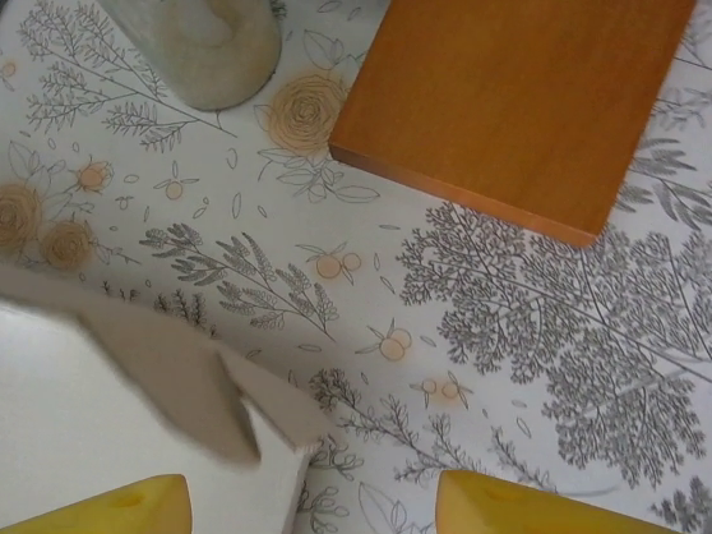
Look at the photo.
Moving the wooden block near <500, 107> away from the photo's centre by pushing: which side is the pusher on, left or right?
Left
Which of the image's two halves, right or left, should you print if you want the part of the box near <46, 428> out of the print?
Right
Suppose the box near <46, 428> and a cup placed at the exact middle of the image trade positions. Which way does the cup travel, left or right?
Left
